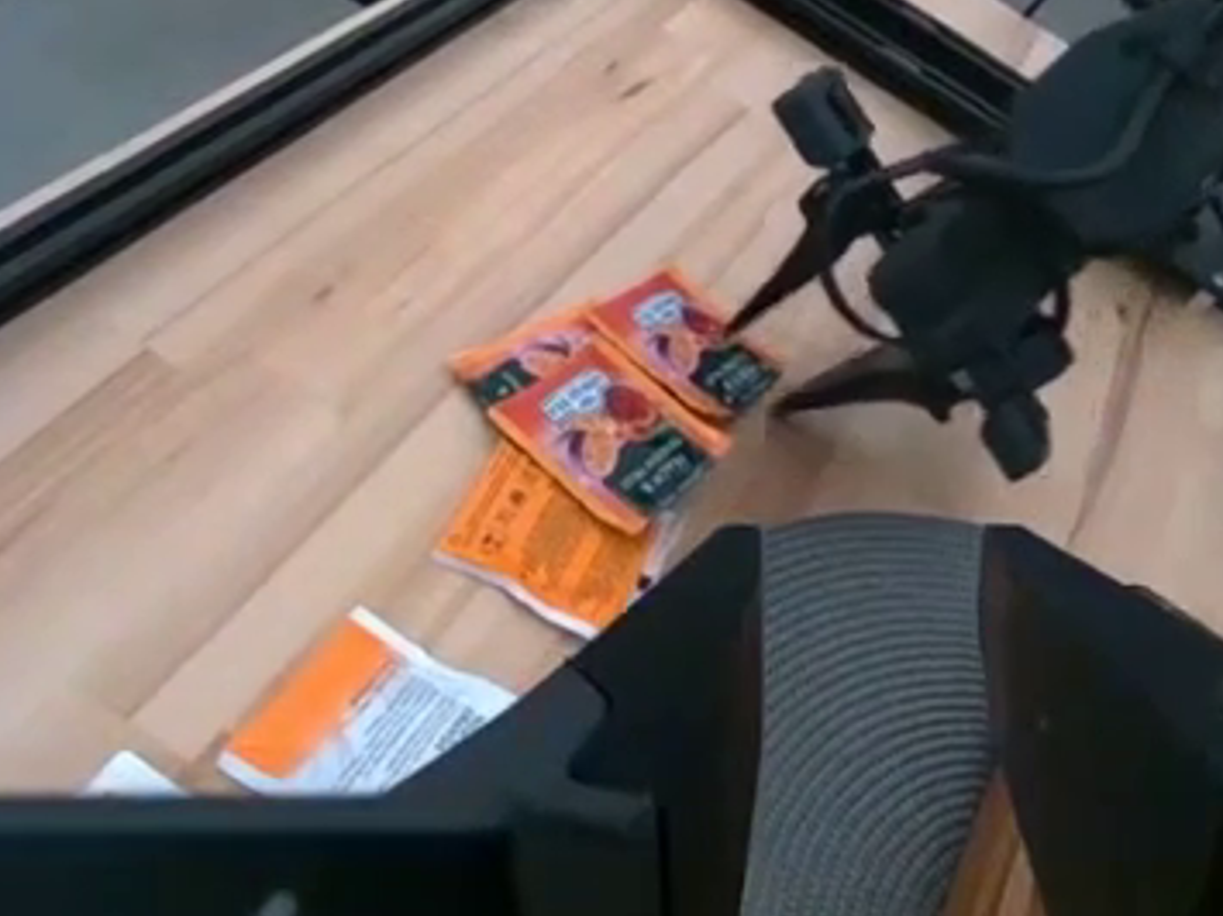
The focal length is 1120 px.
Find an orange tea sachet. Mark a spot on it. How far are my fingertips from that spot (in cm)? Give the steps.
Where the fingertips would meet: pixel (877, 584), depth ≈ 11.0 cm
Orange tea sachet: pixel (663, 321), depth ≈ 49.5 cm
Forward = object depth − fingertip depth = 49.5 − 11.0 = 38.5 cm
Right of the fingertips ≈ -5.9 cm
Down from the fingertips ≈ -4.9 cm
Distance = √(forward² + right² + down²) = √(38.5² + (-5.9)² + (-4.9)²) = 39.3 cm
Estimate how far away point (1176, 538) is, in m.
0.543
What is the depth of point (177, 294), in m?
0.418
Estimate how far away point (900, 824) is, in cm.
39.8
